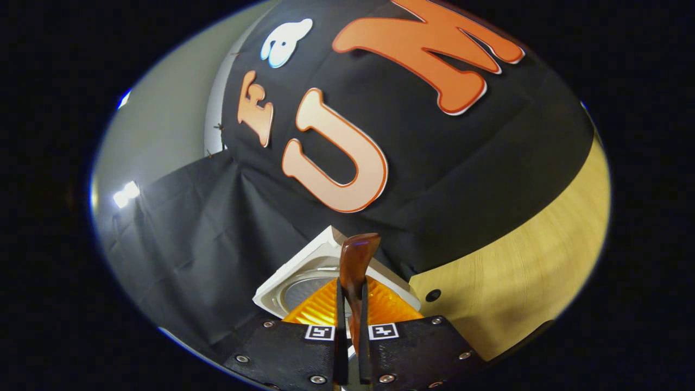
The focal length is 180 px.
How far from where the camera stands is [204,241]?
2.126 ft

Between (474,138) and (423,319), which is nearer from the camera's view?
(423,319)

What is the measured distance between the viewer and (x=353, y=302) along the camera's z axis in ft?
0.38

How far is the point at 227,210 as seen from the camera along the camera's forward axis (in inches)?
30.59

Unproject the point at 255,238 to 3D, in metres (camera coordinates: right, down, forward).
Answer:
(-0.473, 0.221, 0.767)

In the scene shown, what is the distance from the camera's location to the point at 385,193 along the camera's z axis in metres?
0.42

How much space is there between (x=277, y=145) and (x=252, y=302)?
0.75 meters

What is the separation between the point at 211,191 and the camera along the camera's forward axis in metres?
0.79

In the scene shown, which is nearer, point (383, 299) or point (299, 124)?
point (383, 299)

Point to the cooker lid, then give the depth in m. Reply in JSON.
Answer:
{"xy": [320, 277], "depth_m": 0.219}

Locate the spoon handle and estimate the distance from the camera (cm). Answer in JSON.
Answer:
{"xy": [355, 260], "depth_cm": 11.0}

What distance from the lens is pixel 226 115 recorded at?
63.4 centimetres

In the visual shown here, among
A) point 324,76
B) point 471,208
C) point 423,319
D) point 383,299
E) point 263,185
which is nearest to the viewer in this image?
point 423,319

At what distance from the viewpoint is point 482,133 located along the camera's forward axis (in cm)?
23.0

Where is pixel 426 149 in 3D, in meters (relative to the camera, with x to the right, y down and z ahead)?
(0.157, -0.115, 0.311)

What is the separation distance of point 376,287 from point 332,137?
1.256 ft

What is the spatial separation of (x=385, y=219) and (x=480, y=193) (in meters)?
0.28

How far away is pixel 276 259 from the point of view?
72.6cm

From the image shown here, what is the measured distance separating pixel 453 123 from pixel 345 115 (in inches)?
9.13
